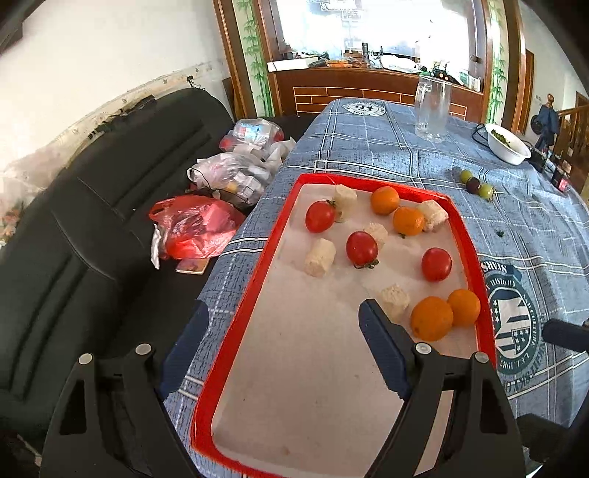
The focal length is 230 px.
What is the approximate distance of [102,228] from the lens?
56.4 cm

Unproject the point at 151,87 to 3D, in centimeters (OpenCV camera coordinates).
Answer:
(-69.1, -80.5, 83.1)

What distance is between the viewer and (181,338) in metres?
0.08

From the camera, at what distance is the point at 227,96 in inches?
54.92

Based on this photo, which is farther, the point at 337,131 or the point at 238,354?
the point at 337,131

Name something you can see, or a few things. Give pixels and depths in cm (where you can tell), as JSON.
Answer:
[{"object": "white bowl", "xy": [507, 143]}, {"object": "red tray", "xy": [254, 283], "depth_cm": 17.4}, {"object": "tomato", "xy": [362, 248], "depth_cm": 18.9}, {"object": "glass mug", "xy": [431, 109]}, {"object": "black sofa", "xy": [92, 235], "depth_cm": 53.0}]

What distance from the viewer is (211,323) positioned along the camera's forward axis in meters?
0.19

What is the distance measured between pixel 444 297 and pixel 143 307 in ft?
2.44

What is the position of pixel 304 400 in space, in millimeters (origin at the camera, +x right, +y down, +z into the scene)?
(14, 110, 127)

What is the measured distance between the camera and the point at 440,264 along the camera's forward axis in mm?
168

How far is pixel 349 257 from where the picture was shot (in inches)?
7.76

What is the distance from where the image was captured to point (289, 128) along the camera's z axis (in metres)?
1.03

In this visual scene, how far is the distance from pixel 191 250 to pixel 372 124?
1.955 feet

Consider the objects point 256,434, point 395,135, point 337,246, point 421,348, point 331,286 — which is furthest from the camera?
point 395,135

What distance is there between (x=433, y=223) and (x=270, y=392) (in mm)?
226

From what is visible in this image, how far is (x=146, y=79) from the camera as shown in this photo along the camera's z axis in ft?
2.58

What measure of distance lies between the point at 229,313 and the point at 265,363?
61 millimetres

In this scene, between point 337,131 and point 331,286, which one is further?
point 337,131
